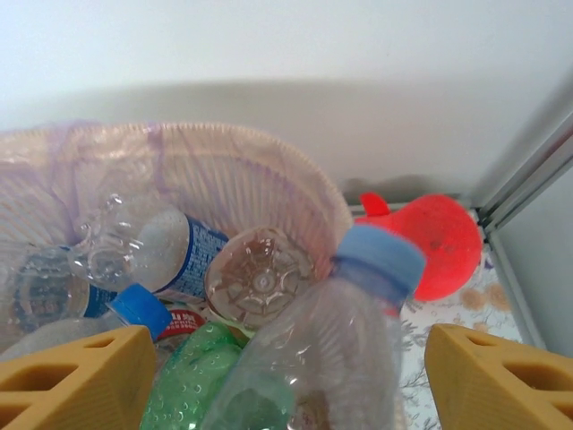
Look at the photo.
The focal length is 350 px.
Operator: Relative to the gripper, where exactly is the green bottle at (192,378): left/right, above/below, ahead/behind? Measure in millimetres.
Robot: Estimate: 40 mm left, 52 mm down and 31 mm forward.
Operator: Is the blue label at (208,242) positioned less than 300 mm from the arm's fingertips? True or false?
Robot: true
Operator: Is the red toy at (434,223) found on the right side of the jaws from the camera's view? True or false?
Robot: true
Operator: Along the approach direction, how far is the red toy at (434,223) past the fingertips? Measure in millimetres.
Robot: 288 mm ahead.
